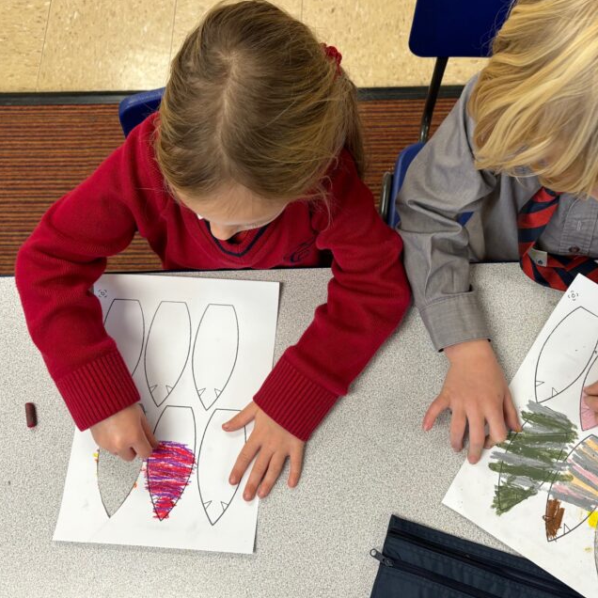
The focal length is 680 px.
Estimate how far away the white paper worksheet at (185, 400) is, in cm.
79.7
